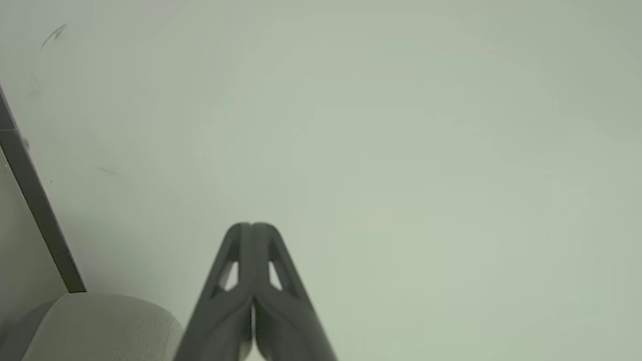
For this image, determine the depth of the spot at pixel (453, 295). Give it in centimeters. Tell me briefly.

Its depth is about 97.9 cm.

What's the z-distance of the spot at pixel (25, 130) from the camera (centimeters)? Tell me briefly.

The depth is 71.5 cm.

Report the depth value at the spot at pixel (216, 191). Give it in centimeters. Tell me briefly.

The depth is 81.2 cm.

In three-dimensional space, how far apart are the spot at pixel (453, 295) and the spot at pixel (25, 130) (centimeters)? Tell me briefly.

Roughly 95.4 cm in a straight line.

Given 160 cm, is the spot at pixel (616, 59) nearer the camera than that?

yes

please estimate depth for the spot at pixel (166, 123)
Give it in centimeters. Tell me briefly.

I'd say 74.1 cm.

